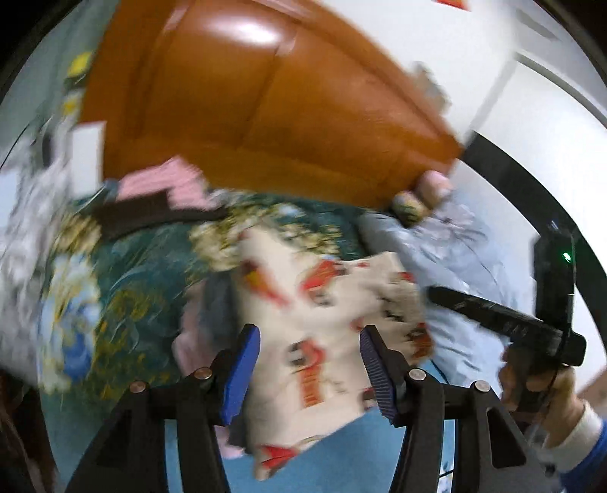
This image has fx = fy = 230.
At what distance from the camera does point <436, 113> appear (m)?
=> It's 0.731 meters away.
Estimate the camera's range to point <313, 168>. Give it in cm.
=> Maybe 69.5 centimeters.
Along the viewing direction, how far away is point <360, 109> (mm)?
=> It's roughly 590 millimeters from the lens.
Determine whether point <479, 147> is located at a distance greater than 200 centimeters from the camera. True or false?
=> False.
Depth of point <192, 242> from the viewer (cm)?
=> It's roughly 41.3 centimeters from the lens.
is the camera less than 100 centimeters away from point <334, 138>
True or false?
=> True.
